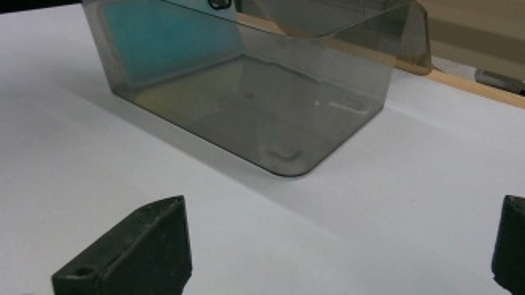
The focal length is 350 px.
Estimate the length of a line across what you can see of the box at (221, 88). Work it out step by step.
Real size ≈ 25.3 cm
Edges: (110, 88), (387, 88)
Size in pixels = 387 − 110 = 277 px
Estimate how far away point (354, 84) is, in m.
0.255
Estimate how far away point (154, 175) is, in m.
0.240
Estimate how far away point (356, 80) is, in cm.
25.3
